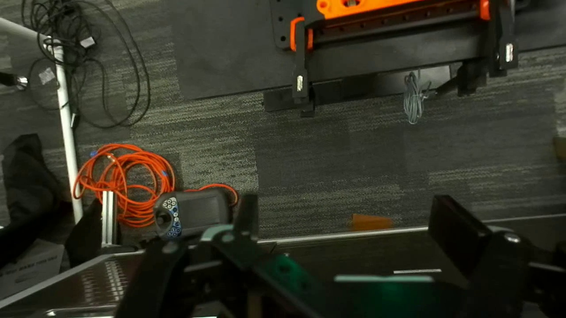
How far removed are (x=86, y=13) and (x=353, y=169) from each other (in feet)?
4.16

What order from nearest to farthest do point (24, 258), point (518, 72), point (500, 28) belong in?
point (500, 28) < point (518, 72) < point (24, 258)

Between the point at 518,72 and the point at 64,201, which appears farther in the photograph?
the point at 64,201

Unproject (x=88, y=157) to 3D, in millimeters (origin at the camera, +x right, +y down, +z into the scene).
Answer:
(-830, -13, 1374)

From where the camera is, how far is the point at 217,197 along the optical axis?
123.3 cm

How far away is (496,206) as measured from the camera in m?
1.08

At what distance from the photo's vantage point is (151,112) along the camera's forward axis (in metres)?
1.31

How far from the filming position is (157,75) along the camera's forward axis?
1.30m

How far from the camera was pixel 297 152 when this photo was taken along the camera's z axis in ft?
3.94

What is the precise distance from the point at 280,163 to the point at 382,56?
0.83 metres

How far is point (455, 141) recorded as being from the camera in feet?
3.60

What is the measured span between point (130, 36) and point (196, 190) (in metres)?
0.69

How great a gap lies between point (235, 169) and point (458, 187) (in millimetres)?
799

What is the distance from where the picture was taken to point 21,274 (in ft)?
4.10

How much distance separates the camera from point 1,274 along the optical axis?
119.9 centimetres

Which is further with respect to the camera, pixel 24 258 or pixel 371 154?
pixel 24 258

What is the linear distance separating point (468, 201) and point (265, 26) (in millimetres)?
976

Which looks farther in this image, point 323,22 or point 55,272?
point 55,272

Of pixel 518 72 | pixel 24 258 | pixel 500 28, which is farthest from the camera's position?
pixel 24 258

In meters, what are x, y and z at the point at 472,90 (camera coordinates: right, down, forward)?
(0.263, -0.098, 0.453)

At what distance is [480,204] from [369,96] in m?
0.52

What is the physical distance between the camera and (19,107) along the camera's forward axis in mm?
1409

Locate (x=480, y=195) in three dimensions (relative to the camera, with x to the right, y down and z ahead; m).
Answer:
(0.660, 0.118, 1.092)
